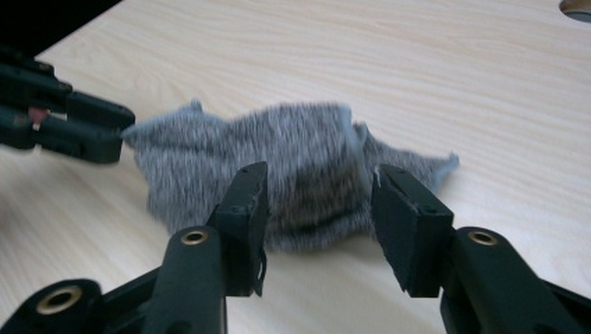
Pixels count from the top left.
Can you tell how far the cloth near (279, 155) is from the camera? 16.4 cm.
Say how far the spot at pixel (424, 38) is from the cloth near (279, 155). 22.1 cm.
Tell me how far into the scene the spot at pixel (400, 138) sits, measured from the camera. 23.1 cm.
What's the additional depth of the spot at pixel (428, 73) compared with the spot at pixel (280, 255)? 7.1 cm.
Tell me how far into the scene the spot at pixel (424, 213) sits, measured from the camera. 7.1 cm.
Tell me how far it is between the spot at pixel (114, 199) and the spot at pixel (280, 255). 14.7 cm.
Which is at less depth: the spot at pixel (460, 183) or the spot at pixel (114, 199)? The spot at pixel (460, 183).
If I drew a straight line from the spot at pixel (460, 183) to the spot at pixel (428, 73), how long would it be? 11.3 cm.
